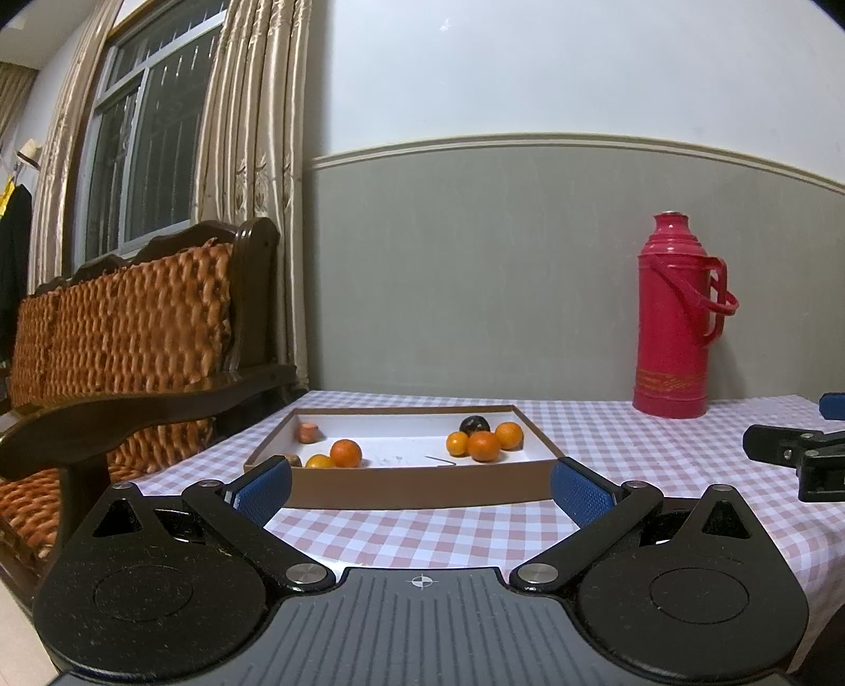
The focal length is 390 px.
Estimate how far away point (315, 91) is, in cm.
85.6
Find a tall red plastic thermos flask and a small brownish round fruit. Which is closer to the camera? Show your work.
Tall red plastic thermos flask: at (676, 270), depth: about 56.1 cm
Small brownish round fruit: at (482, 446), depth: about 47.3 cm
Compare the depths: 47.3 < 56.1
Answer: small brownish round fruit
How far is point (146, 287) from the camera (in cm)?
81.5
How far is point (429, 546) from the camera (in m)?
0.308
